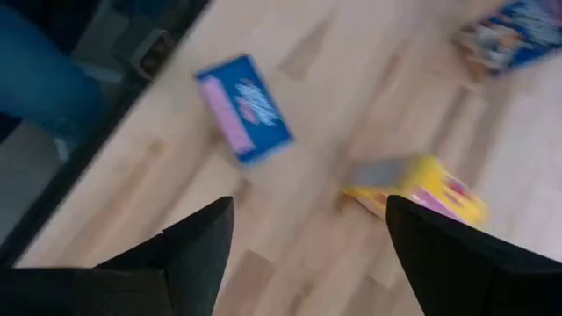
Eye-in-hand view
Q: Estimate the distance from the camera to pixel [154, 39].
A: Roughly 26.4 centimetres.
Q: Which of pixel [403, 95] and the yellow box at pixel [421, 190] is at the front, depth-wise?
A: It's the yellow box at pixel [421, 190].
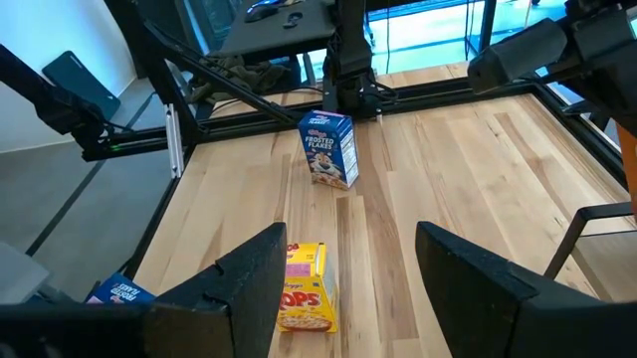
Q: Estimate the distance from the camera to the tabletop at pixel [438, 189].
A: Roughly 51.2 centimetres.
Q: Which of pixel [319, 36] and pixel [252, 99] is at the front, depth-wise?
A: It's pixel [252, 99].
